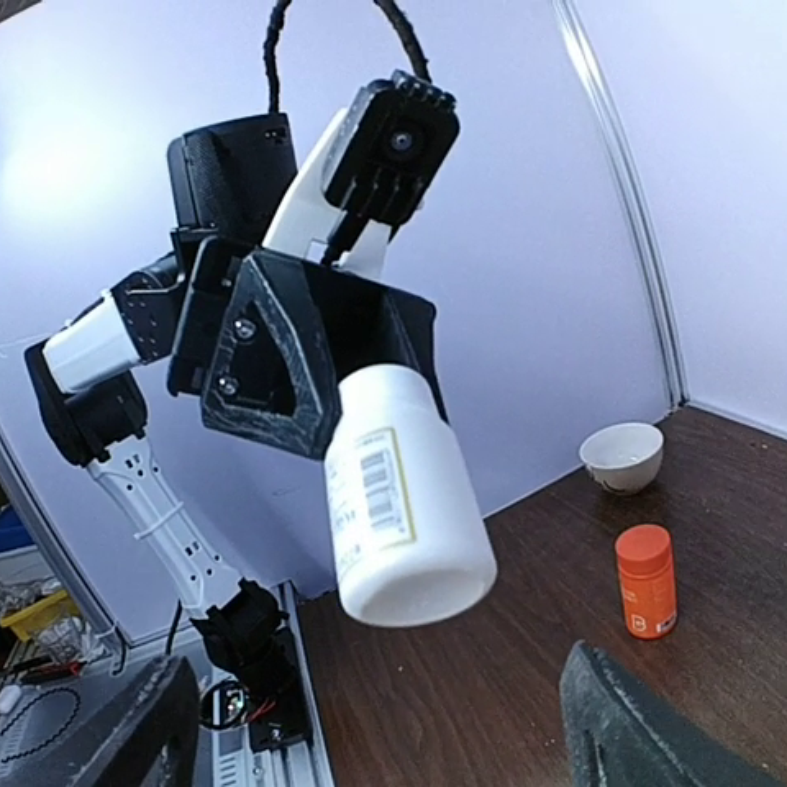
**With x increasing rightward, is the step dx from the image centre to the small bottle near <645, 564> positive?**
yes

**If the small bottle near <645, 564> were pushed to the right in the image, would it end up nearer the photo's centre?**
no

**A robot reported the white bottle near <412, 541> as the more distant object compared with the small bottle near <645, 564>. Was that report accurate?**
no

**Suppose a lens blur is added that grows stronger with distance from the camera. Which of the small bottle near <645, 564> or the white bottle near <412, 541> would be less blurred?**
the white bottle

